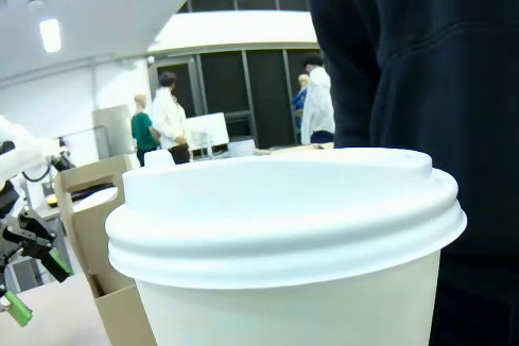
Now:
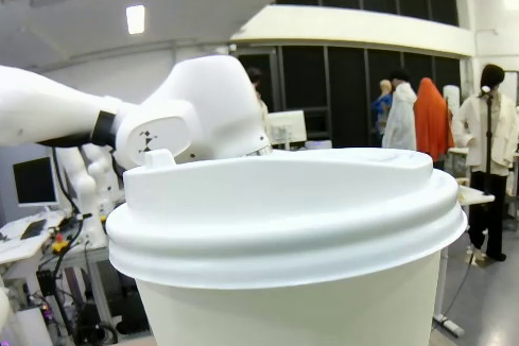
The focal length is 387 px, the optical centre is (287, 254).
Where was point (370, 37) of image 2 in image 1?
[289, 37]
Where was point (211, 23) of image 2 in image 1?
[127, 35]
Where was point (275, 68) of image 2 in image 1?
[194, 76]
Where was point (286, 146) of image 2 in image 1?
[208, 151]
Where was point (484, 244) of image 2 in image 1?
hidden
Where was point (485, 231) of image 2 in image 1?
hidden
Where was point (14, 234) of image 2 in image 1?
out of view
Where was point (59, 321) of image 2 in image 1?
out of view
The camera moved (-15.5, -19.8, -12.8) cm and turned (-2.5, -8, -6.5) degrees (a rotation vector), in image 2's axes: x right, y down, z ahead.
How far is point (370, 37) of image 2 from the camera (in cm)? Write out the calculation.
In image 1: (289, 37)
Lens distortion: too large to triangulate
Estimated depth ≈ 593.0 cm
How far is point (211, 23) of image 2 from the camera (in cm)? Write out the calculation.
In image 1: (127, 35)
Lens distortion: too large to triangulate
Estimated depth ≈ 446.5 cm
